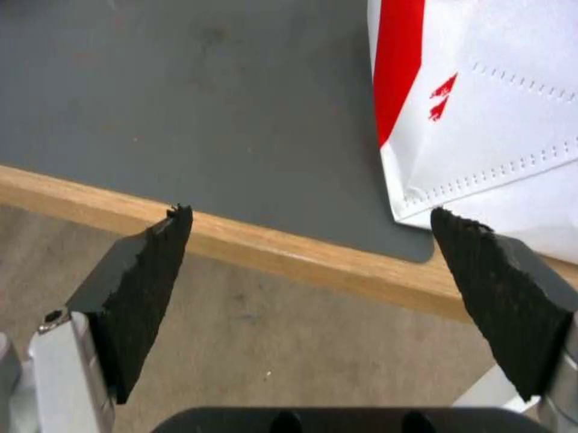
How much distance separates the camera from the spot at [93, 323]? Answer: 74 mm
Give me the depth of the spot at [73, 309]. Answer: 75 mm
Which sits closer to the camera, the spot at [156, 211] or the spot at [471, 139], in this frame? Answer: The spot at [471, 139]
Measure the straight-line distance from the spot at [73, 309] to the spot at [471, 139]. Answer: 204 mm
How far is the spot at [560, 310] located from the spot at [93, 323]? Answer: 119 mm
